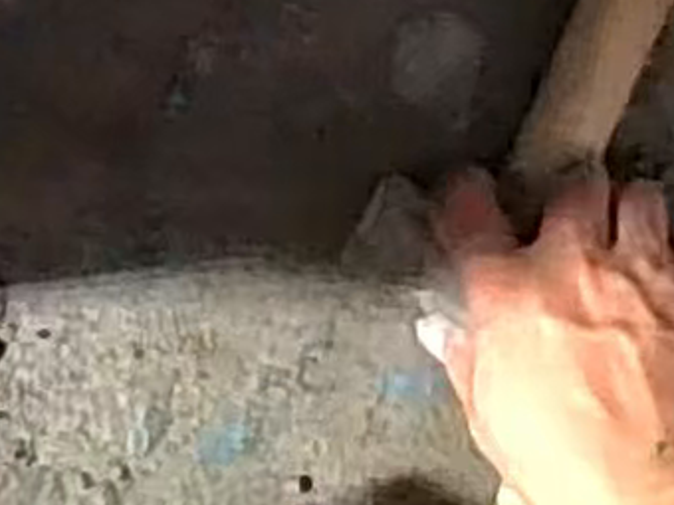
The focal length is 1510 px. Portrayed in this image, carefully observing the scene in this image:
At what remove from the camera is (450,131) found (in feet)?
1.836

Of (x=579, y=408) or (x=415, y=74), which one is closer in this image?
(x=579, y=408)

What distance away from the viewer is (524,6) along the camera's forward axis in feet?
1.812

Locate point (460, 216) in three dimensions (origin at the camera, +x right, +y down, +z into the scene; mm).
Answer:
(43, -12, 519)

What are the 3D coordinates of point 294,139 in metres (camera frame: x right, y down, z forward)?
(-0.016, -0.042, 0.564)

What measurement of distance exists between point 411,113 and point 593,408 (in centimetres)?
15.0

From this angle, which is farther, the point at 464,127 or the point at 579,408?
the point at 464,127

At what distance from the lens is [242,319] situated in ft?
1.876

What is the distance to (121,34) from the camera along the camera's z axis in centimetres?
56.0

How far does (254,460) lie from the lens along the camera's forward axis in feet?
1.889

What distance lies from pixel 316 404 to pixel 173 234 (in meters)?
0.083

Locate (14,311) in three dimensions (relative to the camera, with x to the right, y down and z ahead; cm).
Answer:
(-11.9, 2.2, 57.2)

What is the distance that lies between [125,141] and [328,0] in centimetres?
9.2

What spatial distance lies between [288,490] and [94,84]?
0.168 metres

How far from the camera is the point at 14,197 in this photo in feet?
1.858

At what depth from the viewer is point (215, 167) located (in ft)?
1.858

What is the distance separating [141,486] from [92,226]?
99mm

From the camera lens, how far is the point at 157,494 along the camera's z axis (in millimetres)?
577

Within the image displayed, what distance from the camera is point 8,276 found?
570mm
